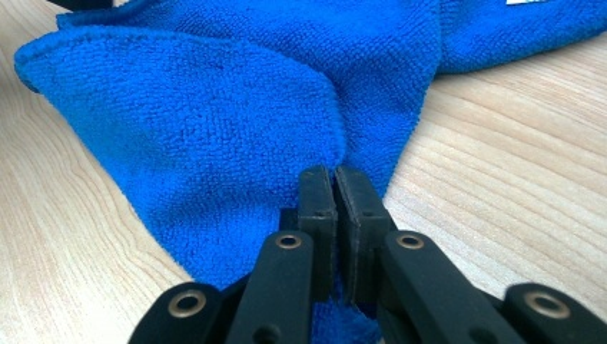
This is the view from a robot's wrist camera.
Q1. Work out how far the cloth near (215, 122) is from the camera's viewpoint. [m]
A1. 0.098 m

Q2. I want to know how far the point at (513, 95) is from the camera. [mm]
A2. 129 mm

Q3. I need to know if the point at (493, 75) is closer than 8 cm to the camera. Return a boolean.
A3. false

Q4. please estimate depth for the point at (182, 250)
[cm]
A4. 9.8 cm

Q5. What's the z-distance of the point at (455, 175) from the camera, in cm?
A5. 11.7 cm

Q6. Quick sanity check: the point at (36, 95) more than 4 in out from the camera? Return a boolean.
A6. true

